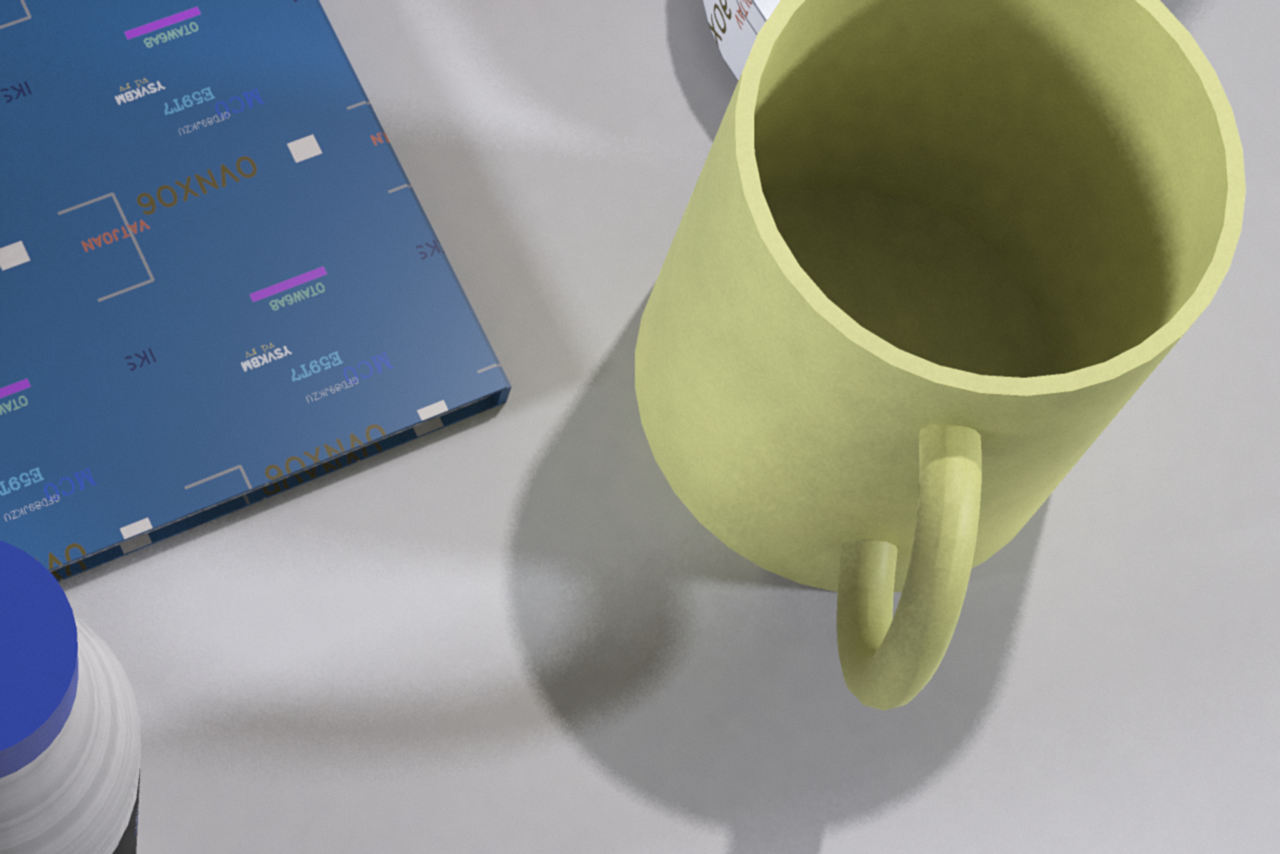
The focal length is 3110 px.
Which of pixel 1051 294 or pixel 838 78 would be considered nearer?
pixel 838 78

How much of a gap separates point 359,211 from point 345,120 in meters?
0.019

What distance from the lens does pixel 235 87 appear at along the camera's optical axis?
0.587 m

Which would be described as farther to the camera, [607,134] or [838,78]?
[607,134]

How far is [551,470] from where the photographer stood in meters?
0.579

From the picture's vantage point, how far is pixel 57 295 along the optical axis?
0.566 meters

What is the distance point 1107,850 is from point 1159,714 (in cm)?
2.9

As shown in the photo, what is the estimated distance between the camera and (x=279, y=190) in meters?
0.581

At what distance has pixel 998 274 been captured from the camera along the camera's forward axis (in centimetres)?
60.5

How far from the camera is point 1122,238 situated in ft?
1.832

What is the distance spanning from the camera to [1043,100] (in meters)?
0.557

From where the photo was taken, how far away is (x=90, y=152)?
577 millimetres

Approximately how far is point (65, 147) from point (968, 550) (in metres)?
0.193

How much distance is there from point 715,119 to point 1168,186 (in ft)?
0.360

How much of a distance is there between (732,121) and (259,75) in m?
0.126

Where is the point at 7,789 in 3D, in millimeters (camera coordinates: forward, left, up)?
(411, 84, -48)

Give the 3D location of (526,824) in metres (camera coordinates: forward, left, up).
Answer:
(0.554, 0.020, -0.071)

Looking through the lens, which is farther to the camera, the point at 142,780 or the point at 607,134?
the point at 607,134

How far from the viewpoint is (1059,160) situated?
0.567 metres

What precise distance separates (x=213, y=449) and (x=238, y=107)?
0.069 meters

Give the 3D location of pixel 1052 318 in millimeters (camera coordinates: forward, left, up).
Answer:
(597, -79, 21)
